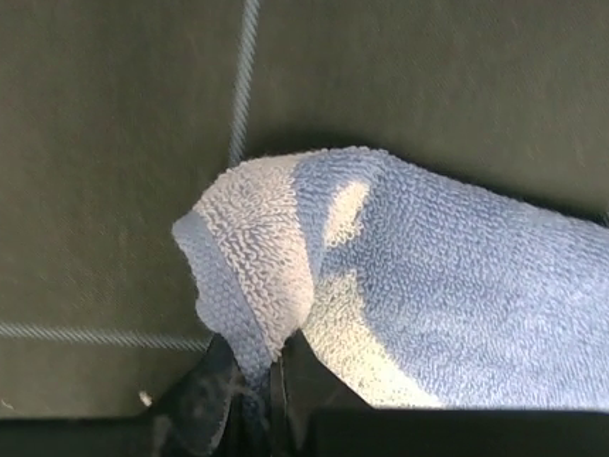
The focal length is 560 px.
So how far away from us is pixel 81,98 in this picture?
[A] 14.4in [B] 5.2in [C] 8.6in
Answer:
B
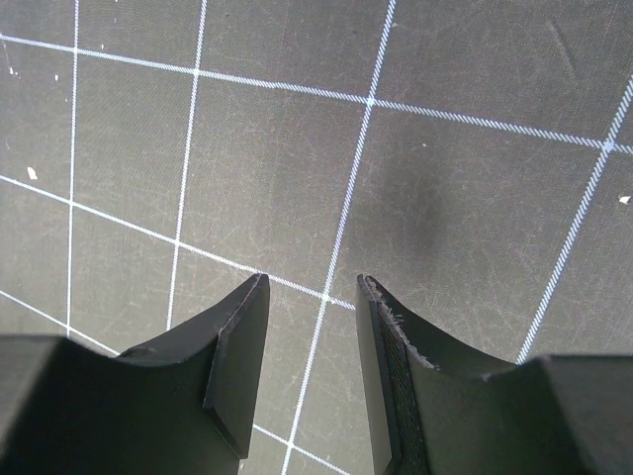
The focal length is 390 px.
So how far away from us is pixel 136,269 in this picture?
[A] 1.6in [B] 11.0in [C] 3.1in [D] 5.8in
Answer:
B
